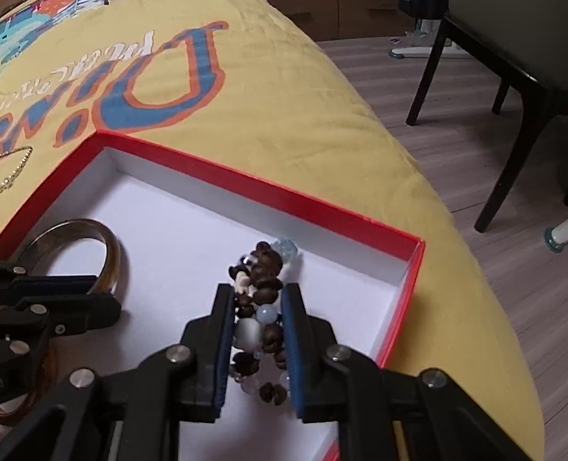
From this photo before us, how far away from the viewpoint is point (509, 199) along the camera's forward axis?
751mm

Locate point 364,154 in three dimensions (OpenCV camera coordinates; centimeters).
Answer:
(5.7, -5.2, 21.4)

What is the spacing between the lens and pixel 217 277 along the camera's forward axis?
15.1cm

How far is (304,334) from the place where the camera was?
0.09m

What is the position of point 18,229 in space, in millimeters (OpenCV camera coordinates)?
(-161, 2, 144)

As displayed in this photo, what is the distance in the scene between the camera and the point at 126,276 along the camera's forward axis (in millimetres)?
154

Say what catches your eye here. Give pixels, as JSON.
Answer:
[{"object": "bead bracelet", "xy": [263, 270]}]

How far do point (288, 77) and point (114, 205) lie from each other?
0.632 ft

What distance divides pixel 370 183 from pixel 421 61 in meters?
1.40

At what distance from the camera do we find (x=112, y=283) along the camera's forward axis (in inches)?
5.70

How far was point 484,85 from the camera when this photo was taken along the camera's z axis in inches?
42.87

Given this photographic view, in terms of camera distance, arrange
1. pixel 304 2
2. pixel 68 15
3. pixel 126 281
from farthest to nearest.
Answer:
pixel 304 2
pixel 68 15
pixel 126 281

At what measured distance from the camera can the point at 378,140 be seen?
22.8 centimetres

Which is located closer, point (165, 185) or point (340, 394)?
point (340, 394)

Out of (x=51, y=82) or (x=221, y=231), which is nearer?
(x=221, y=231)

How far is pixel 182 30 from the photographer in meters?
0.36

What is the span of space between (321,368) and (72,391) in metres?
0.07

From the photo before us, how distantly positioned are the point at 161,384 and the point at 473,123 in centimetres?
119.8
